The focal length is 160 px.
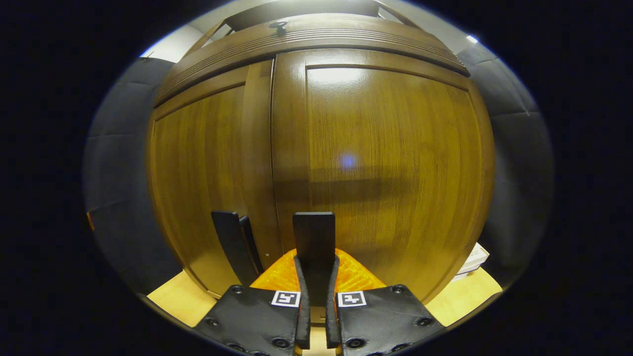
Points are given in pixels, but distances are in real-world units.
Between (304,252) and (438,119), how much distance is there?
0.188m

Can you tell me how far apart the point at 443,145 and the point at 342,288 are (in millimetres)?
162

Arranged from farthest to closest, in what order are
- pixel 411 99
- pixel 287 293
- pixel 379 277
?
pixel 379 277
pixel 411 99
pixel 287 293

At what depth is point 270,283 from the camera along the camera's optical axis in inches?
2.99

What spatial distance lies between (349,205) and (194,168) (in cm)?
17.6

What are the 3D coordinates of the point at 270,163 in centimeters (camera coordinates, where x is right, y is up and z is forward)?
(-4.1, 1.8, 13.2)

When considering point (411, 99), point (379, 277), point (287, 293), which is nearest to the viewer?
point (287, 293)

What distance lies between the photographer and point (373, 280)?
0.078 meters

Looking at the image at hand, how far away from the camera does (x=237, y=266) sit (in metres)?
0.132

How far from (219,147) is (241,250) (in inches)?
4.73

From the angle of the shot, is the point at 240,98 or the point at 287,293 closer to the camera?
the point at 287,293

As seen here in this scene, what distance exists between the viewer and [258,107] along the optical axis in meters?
0.123

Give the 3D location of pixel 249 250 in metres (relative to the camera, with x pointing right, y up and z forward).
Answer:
(-0.068, -0.079, 0.136)

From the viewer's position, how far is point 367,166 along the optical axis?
0.128 m

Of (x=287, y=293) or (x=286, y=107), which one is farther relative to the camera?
(x=286, y=107)

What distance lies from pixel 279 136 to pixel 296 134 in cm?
1.5

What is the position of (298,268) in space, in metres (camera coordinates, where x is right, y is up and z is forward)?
(-0.014, -0.070, 0.097)

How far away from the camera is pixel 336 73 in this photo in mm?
112

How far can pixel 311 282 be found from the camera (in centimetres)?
8.1

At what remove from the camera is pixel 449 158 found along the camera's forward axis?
117 millimetres

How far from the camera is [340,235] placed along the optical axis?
0.467 feet

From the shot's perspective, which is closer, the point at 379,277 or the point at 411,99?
the point at 411,99

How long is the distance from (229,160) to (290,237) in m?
0.104
